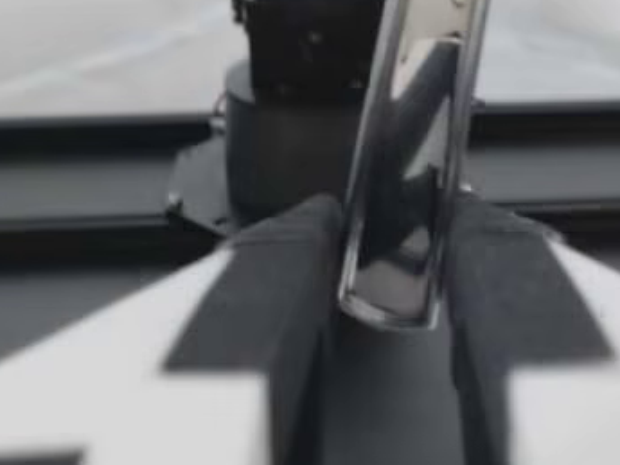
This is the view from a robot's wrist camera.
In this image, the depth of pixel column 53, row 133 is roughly 868 millimetres.
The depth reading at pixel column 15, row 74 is 991 millimetres.
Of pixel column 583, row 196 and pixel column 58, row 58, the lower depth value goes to pixel column 583, row 196.
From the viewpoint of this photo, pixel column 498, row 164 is 815 millimetres away.
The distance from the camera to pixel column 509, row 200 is 763 millimetres.
